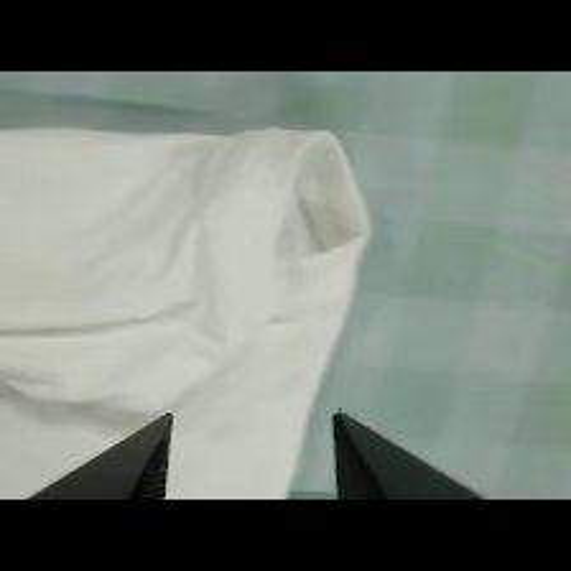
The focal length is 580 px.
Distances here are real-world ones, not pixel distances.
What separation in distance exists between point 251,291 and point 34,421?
14.6cm

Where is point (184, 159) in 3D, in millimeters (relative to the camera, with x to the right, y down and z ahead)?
(-32, -80, 295)

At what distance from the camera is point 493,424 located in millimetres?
343

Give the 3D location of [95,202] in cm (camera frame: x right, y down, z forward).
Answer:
(-7.9, -5.9, 30.2)

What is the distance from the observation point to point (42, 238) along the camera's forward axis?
307 mm

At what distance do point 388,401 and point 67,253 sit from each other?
0.197 metres

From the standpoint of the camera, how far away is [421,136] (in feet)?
0.964

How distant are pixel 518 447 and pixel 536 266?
0.361ft

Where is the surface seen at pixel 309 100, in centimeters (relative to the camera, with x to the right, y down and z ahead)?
(3.1, -10.7, 28.8)

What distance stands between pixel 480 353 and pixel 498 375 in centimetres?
1.8

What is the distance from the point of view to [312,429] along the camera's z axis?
1.123 ft

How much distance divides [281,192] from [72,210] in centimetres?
10.9

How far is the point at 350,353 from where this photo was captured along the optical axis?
32.9cm

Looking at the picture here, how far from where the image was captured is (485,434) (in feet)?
1.132

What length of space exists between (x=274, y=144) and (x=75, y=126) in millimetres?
99

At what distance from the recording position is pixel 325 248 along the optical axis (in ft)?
1.021

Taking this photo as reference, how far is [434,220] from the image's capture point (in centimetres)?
30.8

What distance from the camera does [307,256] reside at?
12.31 inches
